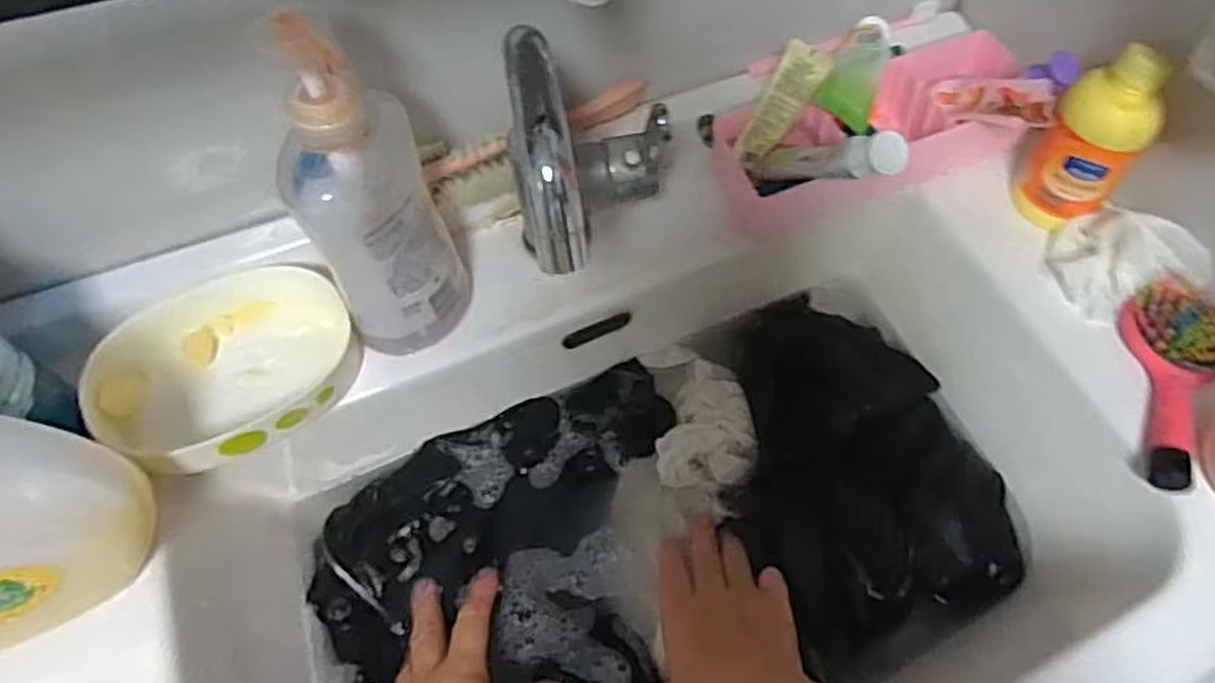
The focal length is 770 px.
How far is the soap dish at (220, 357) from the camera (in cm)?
45.8
